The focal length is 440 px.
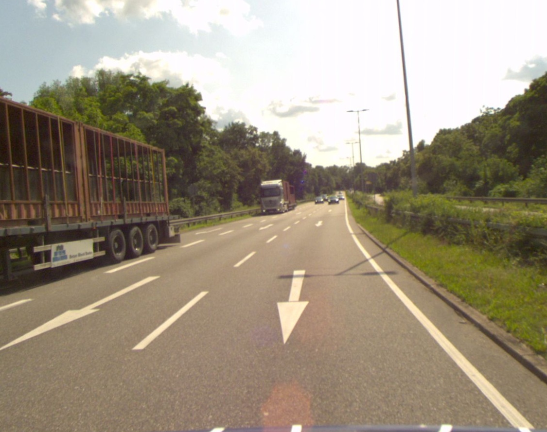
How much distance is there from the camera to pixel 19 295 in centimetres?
973

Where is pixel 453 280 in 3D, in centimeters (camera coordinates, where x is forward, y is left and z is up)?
(736, -307, -109)

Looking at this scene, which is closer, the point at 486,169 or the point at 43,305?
the point at 43,305

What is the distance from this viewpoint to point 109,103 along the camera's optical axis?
133ft

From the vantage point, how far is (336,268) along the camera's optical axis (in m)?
10.3

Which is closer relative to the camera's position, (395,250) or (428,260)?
(428,260)

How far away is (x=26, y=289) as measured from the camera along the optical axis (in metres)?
10.5

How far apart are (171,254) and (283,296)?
8664 mm

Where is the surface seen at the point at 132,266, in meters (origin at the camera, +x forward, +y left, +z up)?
(13.32, 4.09, -1.47)

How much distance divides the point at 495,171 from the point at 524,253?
150 ft

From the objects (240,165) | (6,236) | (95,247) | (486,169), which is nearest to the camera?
(6,236)

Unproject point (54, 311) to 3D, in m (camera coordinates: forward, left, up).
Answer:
(7.78, 3.68, -1.61)

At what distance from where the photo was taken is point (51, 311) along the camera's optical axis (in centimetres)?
777

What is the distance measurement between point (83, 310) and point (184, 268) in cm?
425

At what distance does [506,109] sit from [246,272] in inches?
3101

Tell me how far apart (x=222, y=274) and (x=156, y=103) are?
110 feet

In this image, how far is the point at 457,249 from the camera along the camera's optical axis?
10644 mm

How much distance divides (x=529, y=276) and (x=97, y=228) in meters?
10.2

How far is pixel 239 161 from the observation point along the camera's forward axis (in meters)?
65.6

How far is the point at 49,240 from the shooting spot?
10939mm

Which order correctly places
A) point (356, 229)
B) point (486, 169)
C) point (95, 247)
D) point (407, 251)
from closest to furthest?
point (407, 251), point (95, 247), point (356, 229), point (486, 169)

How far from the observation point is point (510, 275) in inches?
288

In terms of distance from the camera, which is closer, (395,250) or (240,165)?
(395,250)
